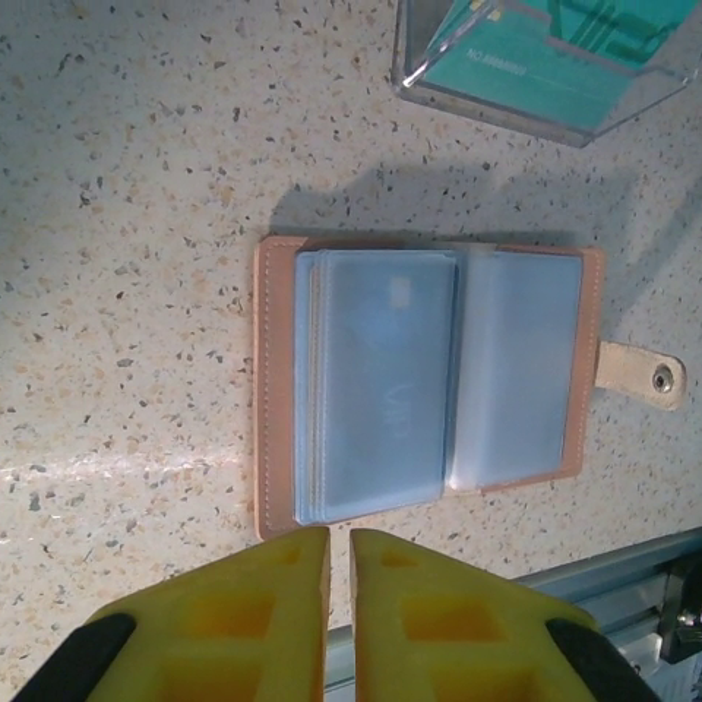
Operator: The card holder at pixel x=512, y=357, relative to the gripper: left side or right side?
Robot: right
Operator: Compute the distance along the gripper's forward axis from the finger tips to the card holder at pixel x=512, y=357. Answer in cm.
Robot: 14.1
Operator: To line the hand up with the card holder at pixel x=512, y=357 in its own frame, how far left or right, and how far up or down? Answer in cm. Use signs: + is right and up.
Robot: [7.0, -3.6]
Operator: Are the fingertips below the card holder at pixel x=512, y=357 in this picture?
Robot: yes
